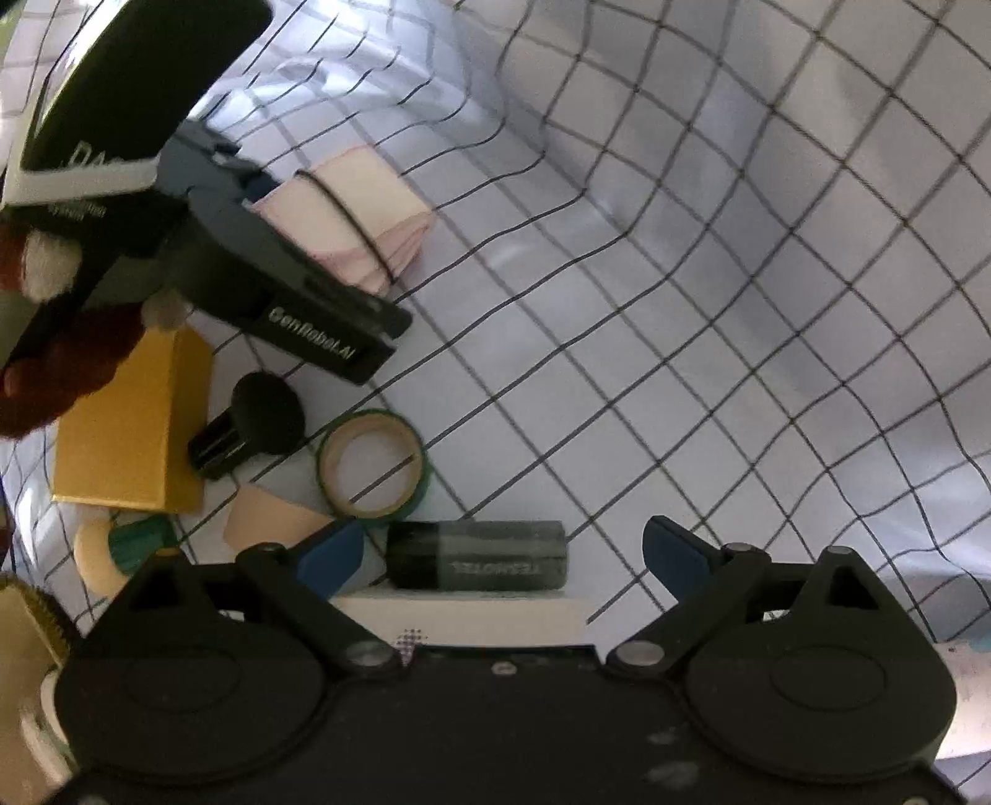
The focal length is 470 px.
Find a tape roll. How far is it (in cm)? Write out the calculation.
Pixel: (345, 428)
Opposite edges: (358, 411), (386, 522)
Size in the image = √((386 - 358)² + (522 - 411)²) = 114 px
Real size ≈ 4.8 cm
Distance = focal length × real size / size in the image = 470 × 4.8 / 114 = 19.8 cm
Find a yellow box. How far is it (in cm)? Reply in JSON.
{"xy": [122, 439], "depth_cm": 14.9}
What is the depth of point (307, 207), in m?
0.172
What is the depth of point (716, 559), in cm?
8.4
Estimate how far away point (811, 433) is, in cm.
19.9
